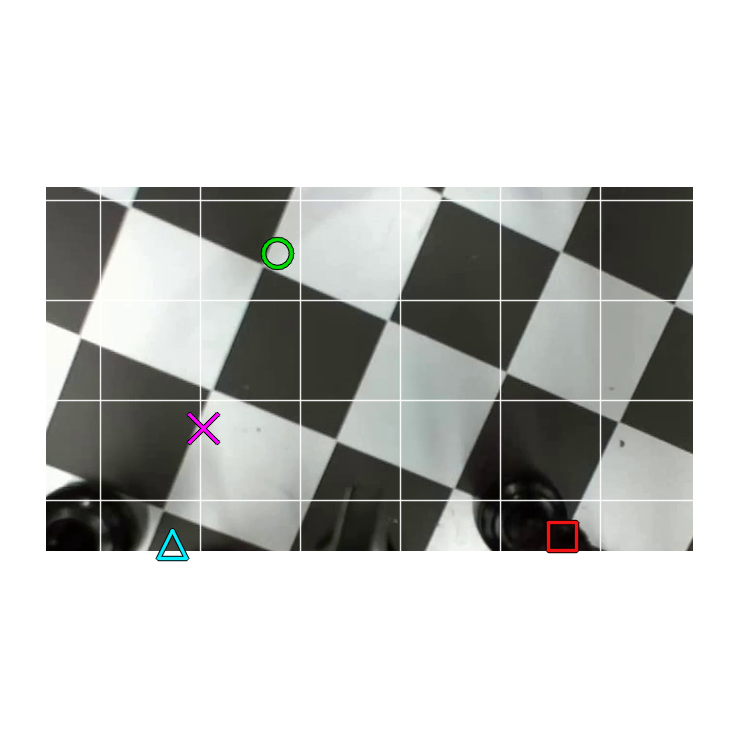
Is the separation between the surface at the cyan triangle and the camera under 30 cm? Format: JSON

{"answer": true}

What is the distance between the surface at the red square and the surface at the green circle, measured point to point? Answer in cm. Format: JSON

{"answer_cm": 11.4}

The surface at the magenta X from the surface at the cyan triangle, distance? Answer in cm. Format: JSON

{"answer_cm": 3.7}

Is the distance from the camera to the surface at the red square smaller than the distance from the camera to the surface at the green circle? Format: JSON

{"answer": true}

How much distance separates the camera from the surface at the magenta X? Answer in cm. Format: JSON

{"answer_cm": 21.8}

